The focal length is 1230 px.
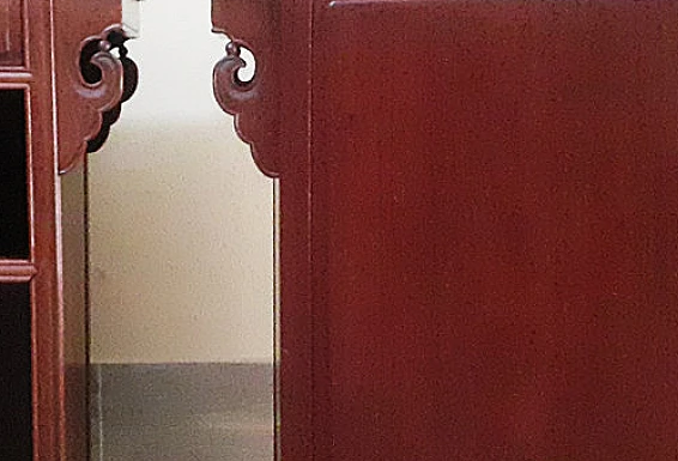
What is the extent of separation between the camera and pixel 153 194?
2015 millimetres

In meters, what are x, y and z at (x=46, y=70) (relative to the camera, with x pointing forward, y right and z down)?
(1.30, -0.31, -0.17)

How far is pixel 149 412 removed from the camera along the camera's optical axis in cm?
204

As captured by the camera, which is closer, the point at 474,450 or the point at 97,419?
the point at 474,450

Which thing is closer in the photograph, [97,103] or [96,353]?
[97,103]

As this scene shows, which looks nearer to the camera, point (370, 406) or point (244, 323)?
point (370, 406)

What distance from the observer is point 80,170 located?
1.72 meters

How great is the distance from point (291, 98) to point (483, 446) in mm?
434

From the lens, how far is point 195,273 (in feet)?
6.68

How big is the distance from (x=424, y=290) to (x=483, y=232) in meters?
0.09

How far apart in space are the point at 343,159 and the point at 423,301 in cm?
18

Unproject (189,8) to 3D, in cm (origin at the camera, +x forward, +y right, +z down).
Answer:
(197, -24, -36)

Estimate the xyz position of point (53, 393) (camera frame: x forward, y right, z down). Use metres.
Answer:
(1.35, -0.32, 0.18)

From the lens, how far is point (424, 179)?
134 cm

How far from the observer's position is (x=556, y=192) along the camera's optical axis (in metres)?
1.35

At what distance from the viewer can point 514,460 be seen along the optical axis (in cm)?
138

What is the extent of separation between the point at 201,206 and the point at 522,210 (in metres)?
0.80

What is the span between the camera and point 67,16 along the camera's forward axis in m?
1.30

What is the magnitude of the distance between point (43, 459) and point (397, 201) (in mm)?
486

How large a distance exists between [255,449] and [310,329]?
765 mm

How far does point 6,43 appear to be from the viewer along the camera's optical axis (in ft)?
4.21
